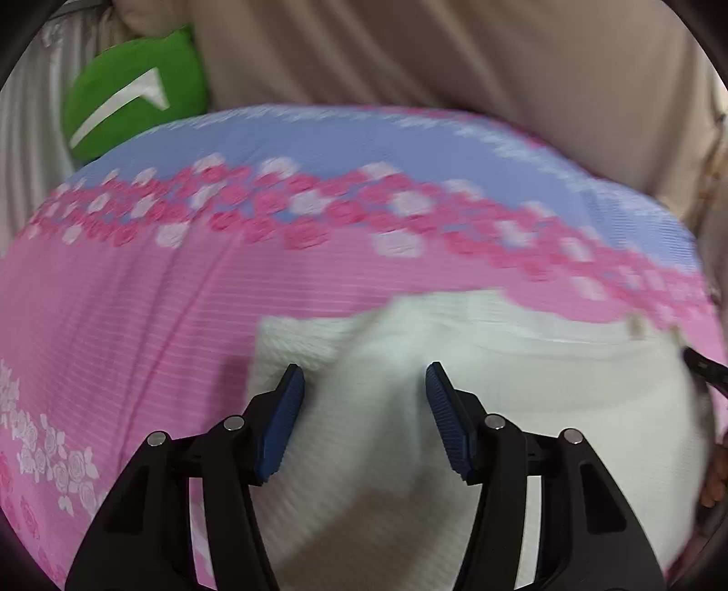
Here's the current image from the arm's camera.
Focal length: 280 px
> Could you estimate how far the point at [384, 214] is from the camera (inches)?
8.4 inches.
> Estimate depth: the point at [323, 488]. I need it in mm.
89 millimeters.
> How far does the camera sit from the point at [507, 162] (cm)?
29.1 centimeters.
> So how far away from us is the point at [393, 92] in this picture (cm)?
38.2 centimeters.
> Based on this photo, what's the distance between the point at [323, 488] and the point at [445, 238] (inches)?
7.2 inches.
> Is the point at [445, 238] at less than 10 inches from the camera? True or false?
True.
